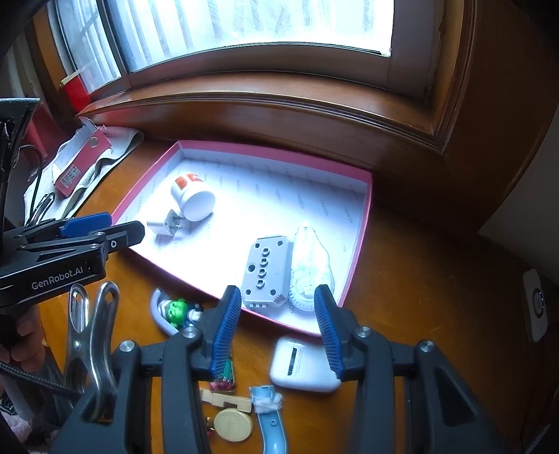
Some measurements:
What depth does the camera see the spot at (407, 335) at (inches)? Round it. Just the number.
6
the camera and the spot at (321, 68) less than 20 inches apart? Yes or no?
yes
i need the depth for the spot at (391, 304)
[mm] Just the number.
168
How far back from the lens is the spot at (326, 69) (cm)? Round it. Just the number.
23
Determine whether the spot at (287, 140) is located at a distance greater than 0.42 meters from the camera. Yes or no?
no
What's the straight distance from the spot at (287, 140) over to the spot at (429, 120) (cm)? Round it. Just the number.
16
